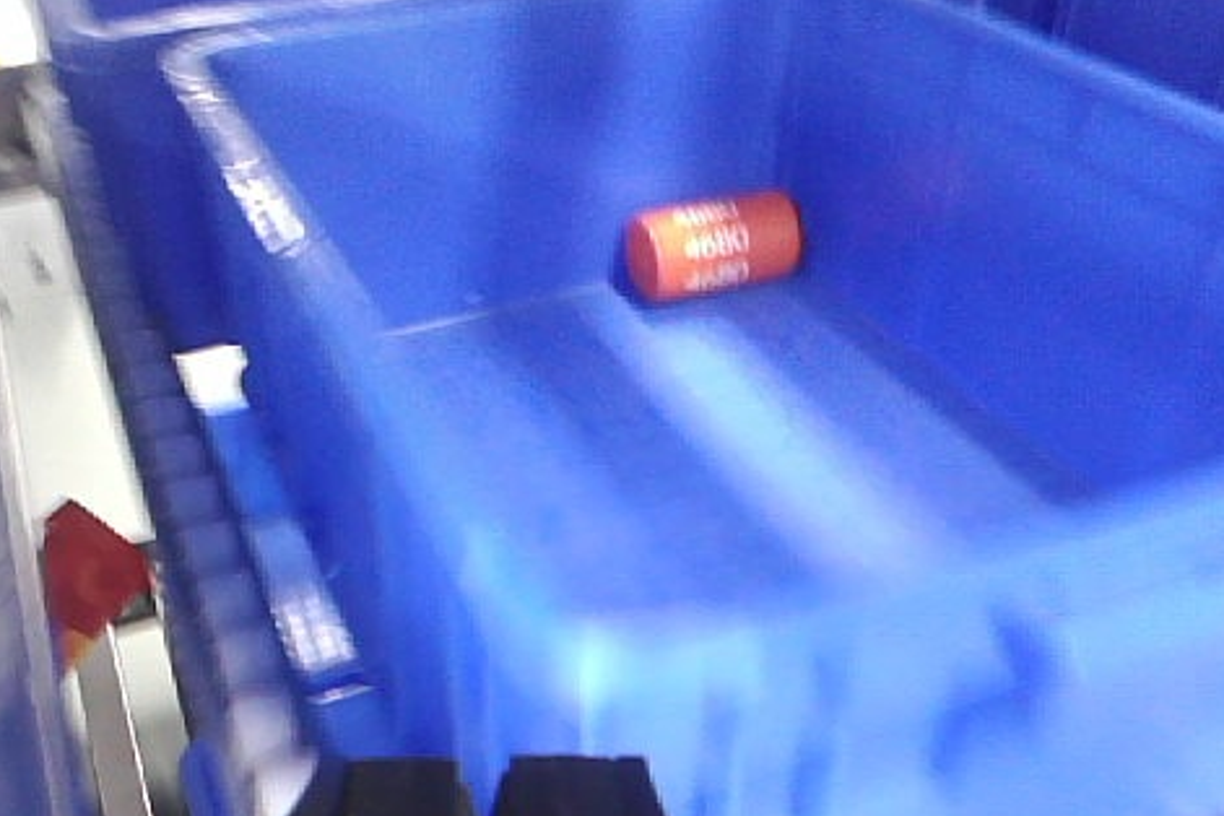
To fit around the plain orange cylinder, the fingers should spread 5 cm.
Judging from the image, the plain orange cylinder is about 9 cm long.
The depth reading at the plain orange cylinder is 64 cm.
